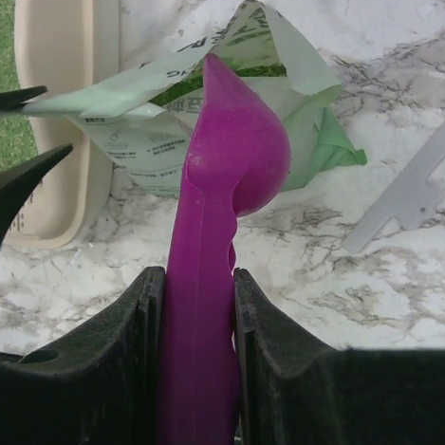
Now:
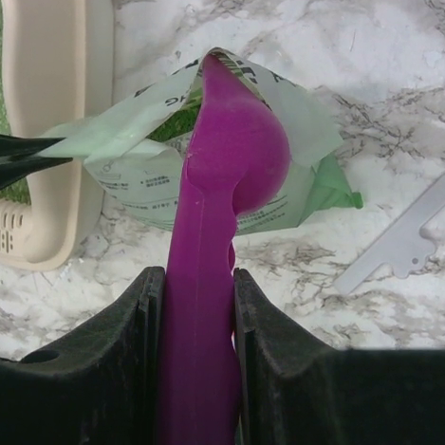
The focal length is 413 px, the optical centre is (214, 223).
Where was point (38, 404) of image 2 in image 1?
on the gripper
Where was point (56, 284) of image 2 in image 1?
[66, 271]
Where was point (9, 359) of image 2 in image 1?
[18, 355]
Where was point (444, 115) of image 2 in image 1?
[440, 65]
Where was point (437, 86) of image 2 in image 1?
[432, 38]
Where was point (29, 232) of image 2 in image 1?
[40, 208]
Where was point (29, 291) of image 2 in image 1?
[40, 282]
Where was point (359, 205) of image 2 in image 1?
[363, 162]
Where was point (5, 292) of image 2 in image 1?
[16, 285]
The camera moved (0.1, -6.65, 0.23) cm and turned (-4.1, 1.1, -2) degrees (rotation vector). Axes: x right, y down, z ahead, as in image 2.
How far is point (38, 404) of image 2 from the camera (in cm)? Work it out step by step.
In image 1: it moves with the camera, so can't triangulate
Depth by eye ≈ 4.8 cm
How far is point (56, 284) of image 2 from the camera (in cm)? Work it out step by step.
In image 1: (66, 271)
Lens distortion: small
Without the rotation = (66, 271) rotated by (4.1, -1.1, 2) degrees = (57, 236)
Shift in y = 236 - 284 = -48 px
Pixels from centre = 236 - 223 = 13 px
Depth = (focal length · move down - pixels from centre · move ahead) / shift = (413 · (-6.65) - 13 · 0.23) / (-48) = (-2746.45 - 2.99) / (-48) = -2749.44 / (-48) = 57.3 cm
